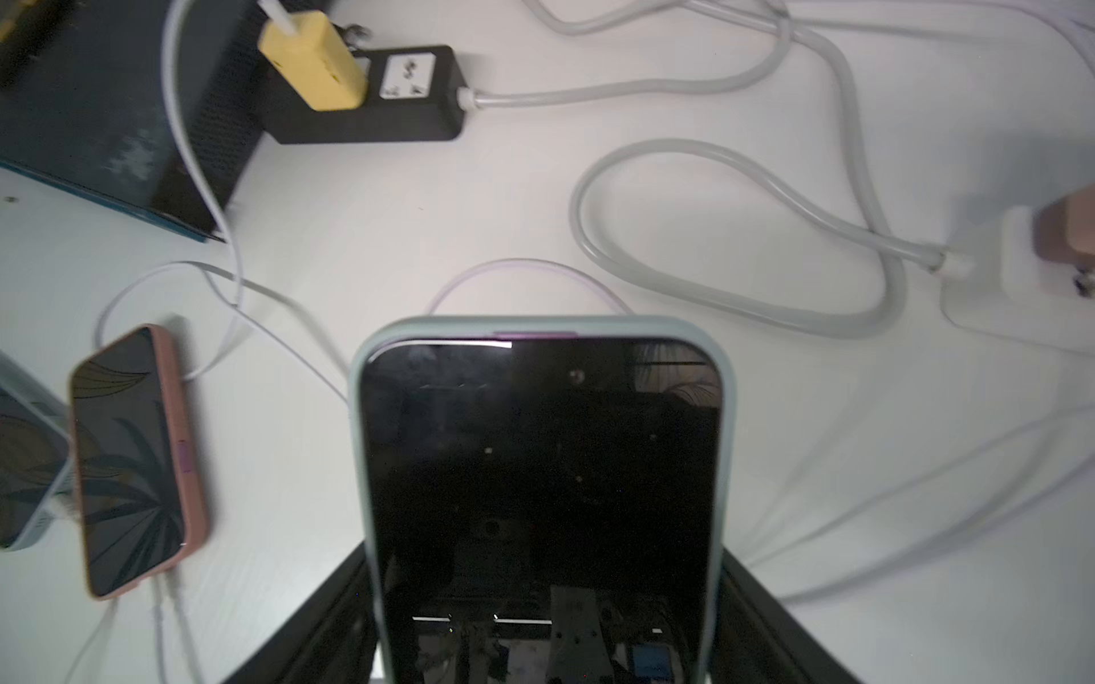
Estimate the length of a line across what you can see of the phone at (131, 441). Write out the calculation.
Physical size ~ 14.9 cm
Opposite edges: (117, 340), (150, 574)
Size in pixels = sqrt((150 - 117)**2 + (574 - 340)**2) = 236 px
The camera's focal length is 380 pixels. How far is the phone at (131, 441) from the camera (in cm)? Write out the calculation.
Depth = focal length * physical size / size in pixels = 380 * 14.9 / 236 = 24.0 cm
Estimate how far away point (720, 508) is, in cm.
7.3
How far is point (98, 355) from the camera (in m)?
0.27
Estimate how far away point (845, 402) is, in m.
0.20
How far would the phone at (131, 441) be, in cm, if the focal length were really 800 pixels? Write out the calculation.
Depth = focal length * physical size / size in pixels = 800 * 14.9 / 236 = 50.5 cm
